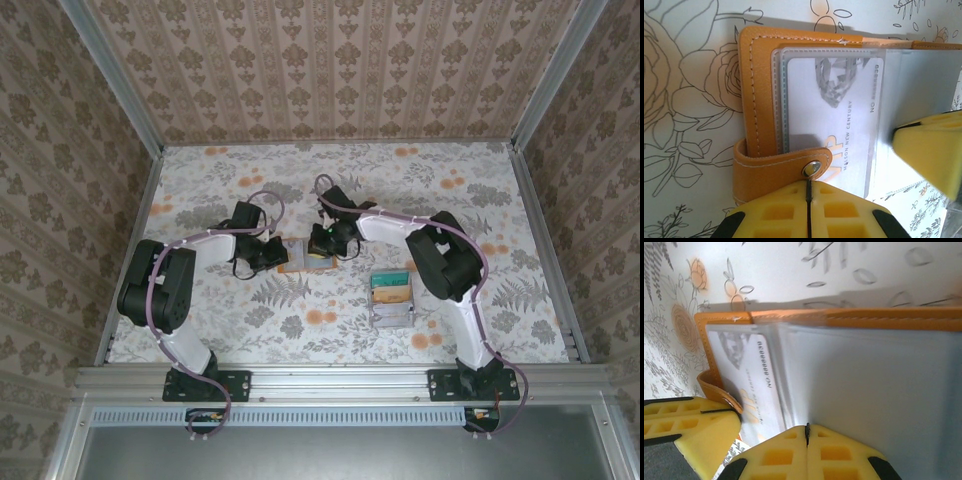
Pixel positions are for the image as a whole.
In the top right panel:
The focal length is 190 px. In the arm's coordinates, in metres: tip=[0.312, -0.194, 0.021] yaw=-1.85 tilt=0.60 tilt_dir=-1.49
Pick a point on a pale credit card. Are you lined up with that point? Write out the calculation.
Pale credit card: pixel (838, 114)
Going straight down, the gripper lands at: (799, 182)
Offset right in the image ≈ 0.017 m
Offset up in the image ≈ 0.036 m
Image right, in the arm's axes = (cos(yaw), sin(yaw)) = (cos(-1.85), sin(-1.85)) = (-0.276, -0.961)
Image up, in the arm's axes = (-sin(yaw), cos(yaw)) = (0.961, -0.276)
Move = offset right * image right + offset up * image up = 0.017 * (-0.276, -0.961) + 0.036 * (0.961, -0.276) = (0.030, -0.026) m
New position = tip + move = (0.312, -0.194) + (0.030, -0.026) = (0.342, -0.220) m
Distance to move = sqrt(0.030^2 + (-0.026)^2) = 0.040 m
Lined up (within 0.02 m)? 0.040 >= 0.02, so no
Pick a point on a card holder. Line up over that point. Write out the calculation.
Card holder: pixel (759, 89)
Going straight down, the gripper lands at: (799, 182)
Offset right in the image ≈ -0.021 m
Offset up in the image ≈ 0.050 m
Image right, in the arm's axes = (cos(yaw), sin(yaw)) = (cos(-1.85), sin(-1.85)) = (-0.276, -0.961)
Image up, in the arm's axes = (-sin(yaw), cos(yaw)) = (0.961, -0.276)
Move = offset right * image right + offset up * image up = -0.021 * (-0.276, -0.961) + 0.050 * (0.961, -0.276) = (0.054, 0.006) m
New position = tip + move = (0.312, -0.194) + (0.054, 0.006) = (0.366, -0.188) m
Distance to move = sqrt(0.054^2 + 0.006^2) = 0.054 m
Lined up to begin with (within 0.02 m)? 0.054 >= 0.02, so no
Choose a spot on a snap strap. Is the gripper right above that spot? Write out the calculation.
Snap strap: pixel (778, 166)
Going straight down, the gripper lands at: (799, 182)
Offset right in the image ≈ -0.017 m
Offset up in the image ≈ 0.020 m
Image right, in the arm's axes = (cos(yaw), sin(yaw)) = (cos(-1.85), sin(-1.85)) = (-0.276, -0.961)
Image up, in the arm's axes = (-sin(yaw), cos(yaw)) = (0.961, -0.276)
Move = offset right * image right + offset up * image up = -0.017 * (-0.276, -0.961) + 0.020 * (0.961, -0.276) = (0.024, 0.011) m
New position = tip + move = (0.312, -0.194) + (0.024, 0.011) = (0.336, -0.183) m
Distance to move = sqrt(0.024^2 + 0.011^2) = 0.026 m
Lined up (within 0.02 m)? 0.026 >= 0.02, so no
